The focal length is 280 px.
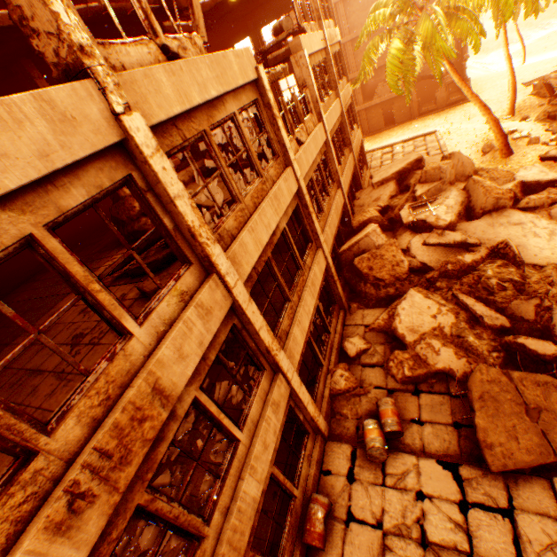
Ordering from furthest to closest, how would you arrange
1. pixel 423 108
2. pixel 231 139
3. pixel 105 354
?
1. pixel 423 108
2. pixel 231 139
3. pixel 105 354

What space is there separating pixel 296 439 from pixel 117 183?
801 cm

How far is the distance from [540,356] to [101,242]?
46.8 feet

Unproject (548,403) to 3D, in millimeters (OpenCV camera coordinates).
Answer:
(5983, 2759, 6337)

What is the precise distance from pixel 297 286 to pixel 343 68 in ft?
57.8

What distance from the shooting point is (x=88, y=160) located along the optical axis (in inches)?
131

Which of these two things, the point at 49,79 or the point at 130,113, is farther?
the point at 49,79

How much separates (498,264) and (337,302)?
18.5 ft

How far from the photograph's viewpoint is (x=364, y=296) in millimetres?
11948

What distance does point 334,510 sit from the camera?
277 inches

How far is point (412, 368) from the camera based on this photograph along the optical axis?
28.2 feet

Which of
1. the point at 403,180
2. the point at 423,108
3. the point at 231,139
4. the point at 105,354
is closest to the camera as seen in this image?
the point at 105,354

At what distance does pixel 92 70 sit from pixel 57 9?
556mm

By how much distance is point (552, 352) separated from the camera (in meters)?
6.91

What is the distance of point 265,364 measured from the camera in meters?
6.27

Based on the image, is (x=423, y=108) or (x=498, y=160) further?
(x=423, y=108)

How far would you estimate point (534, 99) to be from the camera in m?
21.4

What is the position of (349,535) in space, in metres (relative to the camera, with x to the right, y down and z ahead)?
(1.65, 5.93, 6.59)

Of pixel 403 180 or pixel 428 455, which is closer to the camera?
pixel 428 455

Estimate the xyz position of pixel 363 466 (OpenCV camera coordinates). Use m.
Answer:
(2.24, 4.96, 7.54)

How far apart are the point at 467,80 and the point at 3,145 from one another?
121 ft

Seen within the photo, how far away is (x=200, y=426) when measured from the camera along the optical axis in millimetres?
6352

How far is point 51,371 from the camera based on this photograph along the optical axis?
4665mm
